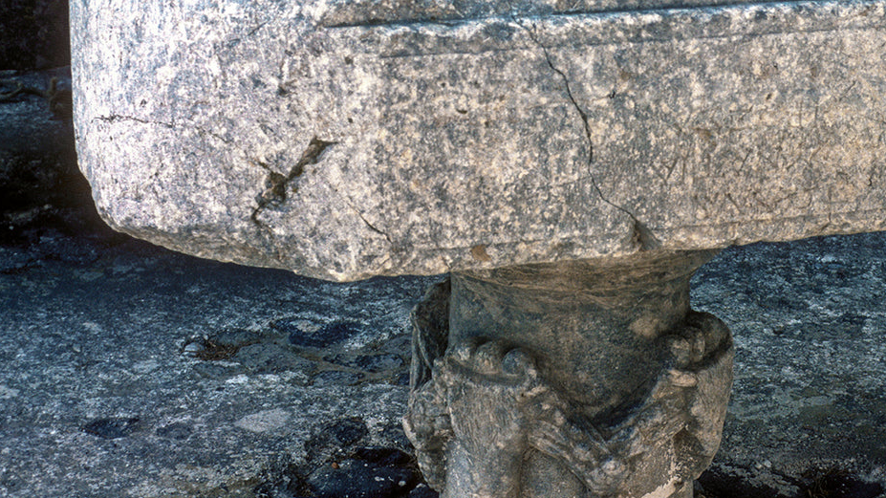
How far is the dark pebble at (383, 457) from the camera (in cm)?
227.7
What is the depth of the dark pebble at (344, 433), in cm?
234.2
